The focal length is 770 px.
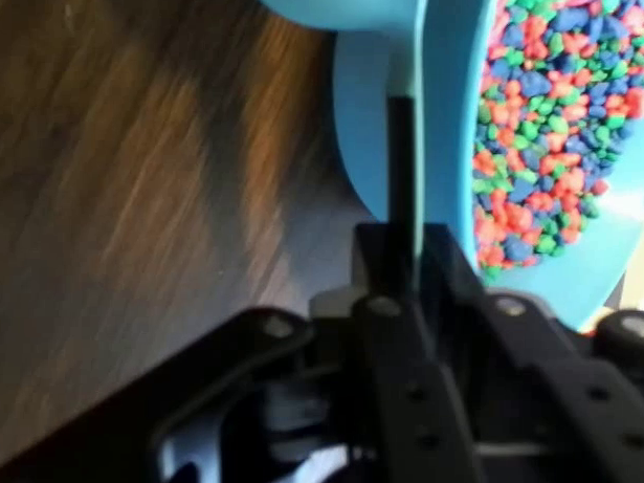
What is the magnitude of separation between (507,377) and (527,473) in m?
0.021

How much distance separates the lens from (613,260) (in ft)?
0.976

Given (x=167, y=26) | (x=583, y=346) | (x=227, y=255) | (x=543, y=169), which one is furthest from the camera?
(x=543, y=169)

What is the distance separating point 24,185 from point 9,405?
53 millimetres

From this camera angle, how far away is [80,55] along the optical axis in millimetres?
165

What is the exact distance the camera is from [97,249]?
0.185 meters

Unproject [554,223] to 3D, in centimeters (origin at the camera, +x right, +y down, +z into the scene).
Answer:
(8.4, -0.7, 28.9)

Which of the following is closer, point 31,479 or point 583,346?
point 31,479

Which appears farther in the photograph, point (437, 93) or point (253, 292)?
point (253, 292)

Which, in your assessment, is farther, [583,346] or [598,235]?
[598,235]

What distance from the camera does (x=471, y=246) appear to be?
188 mm

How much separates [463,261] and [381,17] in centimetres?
5.1

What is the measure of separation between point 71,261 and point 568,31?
198mm

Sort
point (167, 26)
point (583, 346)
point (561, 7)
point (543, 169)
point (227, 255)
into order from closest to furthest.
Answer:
1. point (583, 346)
2. point (167, 26)
3. point (227, 255)
4. point (561, 7)
5. point (543, 169)

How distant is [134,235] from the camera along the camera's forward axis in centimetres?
19.2

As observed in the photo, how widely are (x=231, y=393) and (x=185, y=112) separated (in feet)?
0.349

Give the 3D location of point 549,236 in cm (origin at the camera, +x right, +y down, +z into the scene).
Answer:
(8.2, -0.2, 28.7)

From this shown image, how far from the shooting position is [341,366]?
123mm

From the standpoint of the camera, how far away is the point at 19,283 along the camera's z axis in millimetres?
169

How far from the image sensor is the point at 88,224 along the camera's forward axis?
0.591ft

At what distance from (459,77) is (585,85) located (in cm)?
14.4

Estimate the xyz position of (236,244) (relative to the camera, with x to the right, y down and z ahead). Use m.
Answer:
(-0.025, 0.001, 0.224)

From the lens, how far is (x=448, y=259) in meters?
0.151
